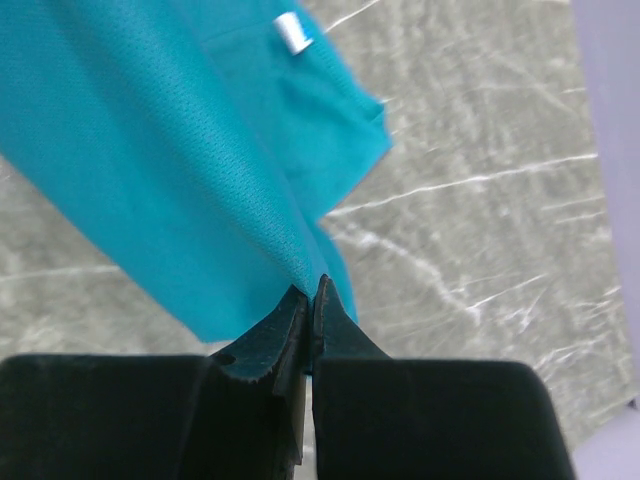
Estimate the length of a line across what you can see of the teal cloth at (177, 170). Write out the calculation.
Physical size ~ 22.0 cm
Edges: (20, 170), (367, 170)
Size in pixels = 367 - 20 = 347 px
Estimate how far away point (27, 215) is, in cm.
22.7
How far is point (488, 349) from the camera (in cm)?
38.4
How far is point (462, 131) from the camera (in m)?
0.333
